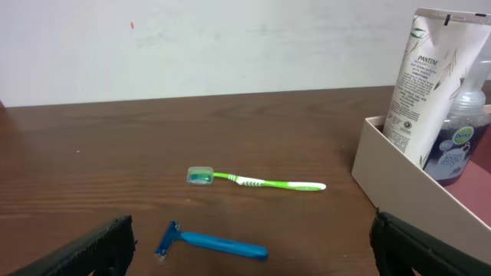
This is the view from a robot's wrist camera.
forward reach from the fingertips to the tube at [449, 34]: 6.2 in
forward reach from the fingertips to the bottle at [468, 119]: 7.1 in
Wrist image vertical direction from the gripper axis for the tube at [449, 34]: up
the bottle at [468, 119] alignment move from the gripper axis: right 9.5 in / down 1.1 in
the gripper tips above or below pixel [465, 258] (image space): above
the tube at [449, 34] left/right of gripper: right
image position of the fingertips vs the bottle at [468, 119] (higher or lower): lower
